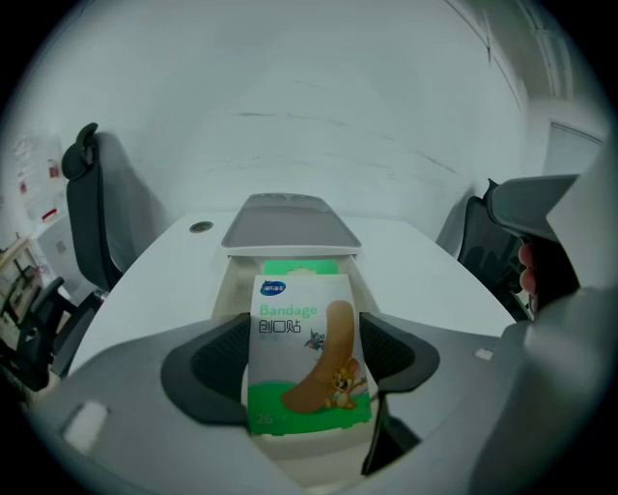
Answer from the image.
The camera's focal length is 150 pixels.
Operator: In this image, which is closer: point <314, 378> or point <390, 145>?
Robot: Point <314, 378>.
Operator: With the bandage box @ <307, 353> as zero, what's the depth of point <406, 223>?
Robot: ~50 centimetres.
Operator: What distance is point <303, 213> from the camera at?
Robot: ~28 centimetres.
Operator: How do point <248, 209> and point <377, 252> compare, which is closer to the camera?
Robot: Point <248, 209>.
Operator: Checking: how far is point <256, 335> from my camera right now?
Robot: ~8 centimetres.
